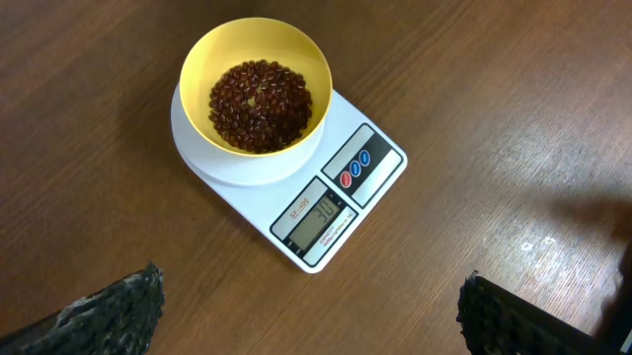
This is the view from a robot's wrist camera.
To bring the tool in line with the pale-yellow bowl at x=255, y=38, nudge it left.
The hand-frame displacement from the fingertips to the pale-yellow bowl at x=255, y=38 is 5.4 centimeters left, 5.9 centimeters up and 23.6 centimeters forward.
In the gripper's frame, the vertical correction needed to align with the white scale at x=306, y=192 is 7.4 centimeters down.
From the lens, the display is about 30.5 centimeters away.
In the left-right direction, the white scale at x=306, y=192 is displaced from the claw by 0.9 centimeters left.
